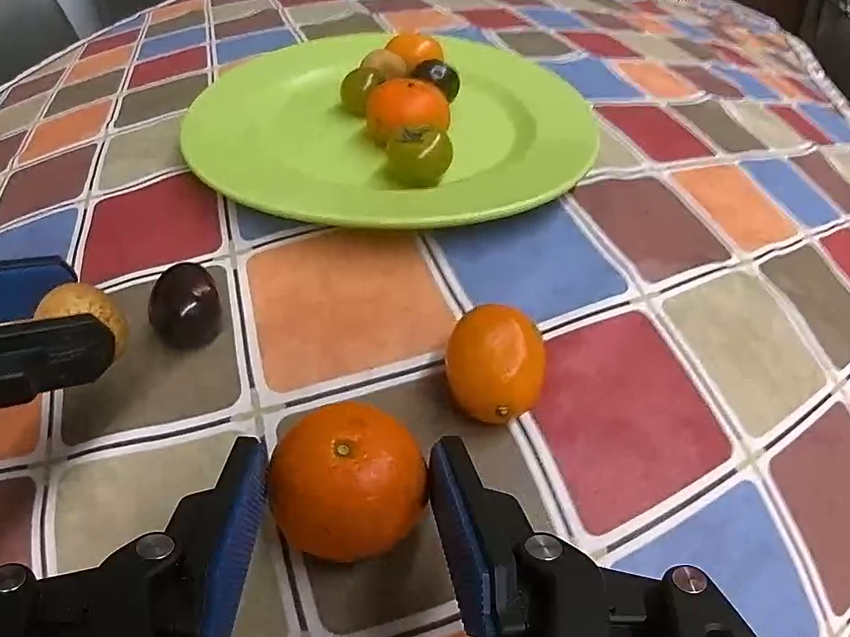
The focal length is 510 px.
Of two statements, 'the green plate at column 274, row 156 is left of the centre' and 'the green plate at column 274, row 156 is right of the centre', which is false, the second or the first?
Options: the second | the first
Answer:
the second
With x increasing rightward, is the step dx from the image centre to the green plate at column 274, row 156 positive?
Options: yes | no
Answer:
no
